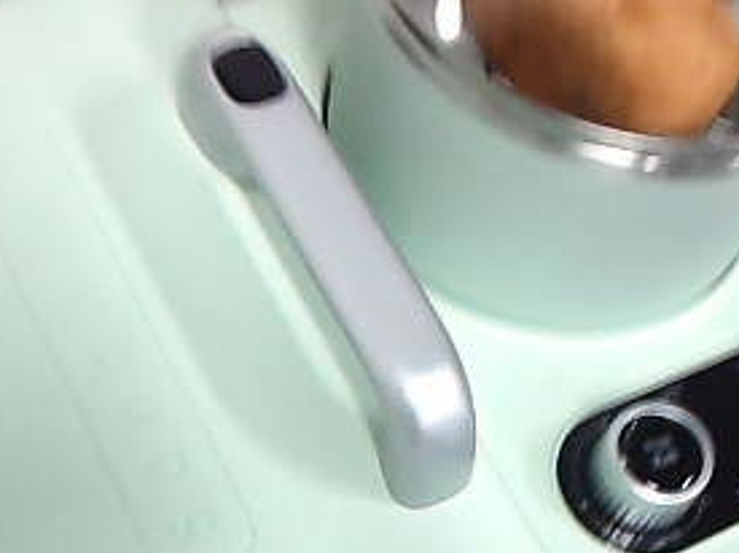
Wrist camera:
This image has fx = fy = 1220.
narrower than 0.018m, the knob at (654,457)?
no

